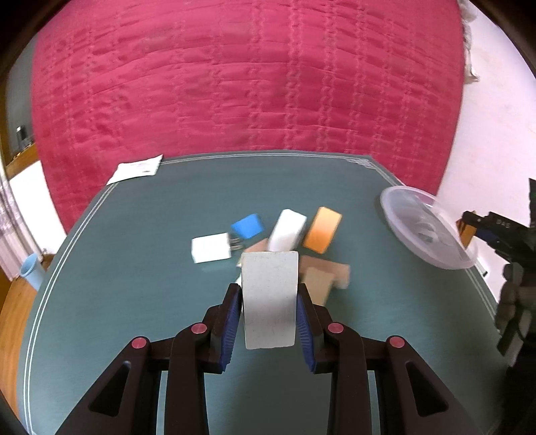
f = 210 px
Question: Compared to the bowl at column 425, row 228, does the white charger lie to the left or the right in this wrist-camera image?
Answer: Left

Question: To end up at the white paper at column 137, row 167, should the pale grey-white block at column 269, row 297 be nudged left or right?
Answer: Left

Question: Horizontally in the image, is the white block at column 287, row 229 on the left or the right of the bowl at column 425, row 228?
Answer: Left

Question: The blue block at column 247, row 226 is where the white paper at column 137, row 167 has to end up. Which way does it move, left or right?
Answer: Right

Question: To put the red quilted cloth at column 251, row 84 at the white paper at column 137, row 167, which way in the frame must it move? Answer with up or down.
Answer: Down

